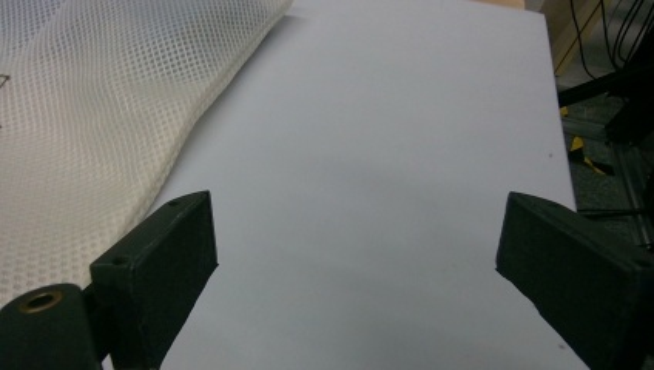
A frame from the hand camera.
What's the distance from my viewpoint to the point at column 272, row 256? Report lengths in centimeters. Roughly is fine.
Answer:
It's 16 centimeters away.
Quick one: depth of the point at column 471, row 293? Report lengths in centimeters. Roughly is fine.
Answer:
That's 15 centimeters.
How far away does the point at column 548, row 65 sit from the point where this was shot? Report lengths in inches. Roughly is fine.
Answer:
Maybe 10 inches.
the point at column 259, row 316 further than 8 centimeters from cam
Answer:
yes
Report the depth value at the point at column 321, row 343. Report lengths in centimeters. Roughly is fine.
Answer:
Its depth is about 13 centimeters.
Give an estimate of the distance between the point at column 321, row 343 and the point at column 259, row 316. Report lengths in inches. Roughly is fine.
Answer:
That's roughly 1 inch.
